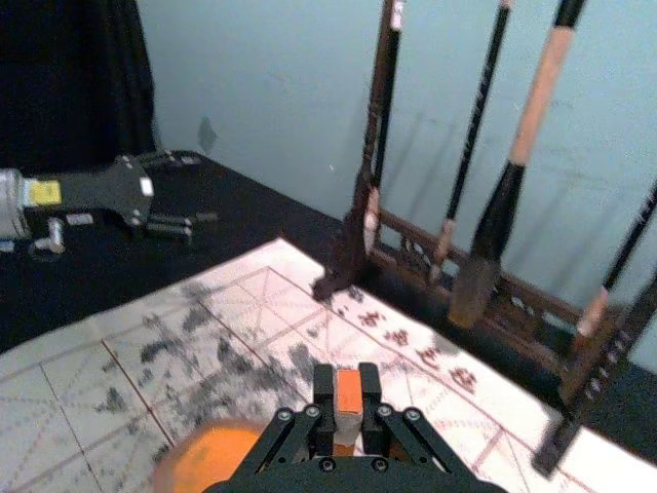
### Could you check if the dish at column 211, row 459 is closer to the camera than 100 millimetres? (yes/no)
no

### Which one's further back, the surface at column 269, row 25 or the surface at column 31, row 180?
the surface at column 269, row 25

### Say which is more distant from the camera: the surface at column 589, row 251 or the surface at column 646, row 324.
the surface at column 589, row 251

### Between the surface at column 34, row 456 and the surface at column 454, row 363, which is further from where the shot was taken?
the surface at column 454, row 363

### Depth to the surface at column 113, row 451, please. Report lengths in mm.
286 millimetres

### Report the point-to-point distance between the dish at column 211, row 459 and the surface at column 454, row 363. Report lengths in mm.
223 millimetres

